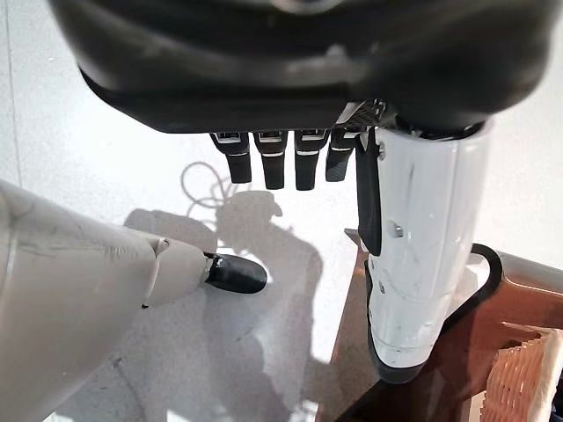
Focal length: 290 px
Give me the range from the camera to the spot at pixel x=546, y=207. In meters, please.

about 0.606 m

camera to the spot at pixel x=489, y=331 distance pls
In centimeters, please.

about 23.0 cm

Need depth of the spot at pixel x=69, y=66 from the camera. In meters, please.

about 0.478 m

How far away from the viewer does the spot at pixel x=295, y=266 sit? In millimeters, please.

about 483 mm

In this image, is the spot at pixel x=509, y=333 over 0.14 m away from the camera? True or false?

true

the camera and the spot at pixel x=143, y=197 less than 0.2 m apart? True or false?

false

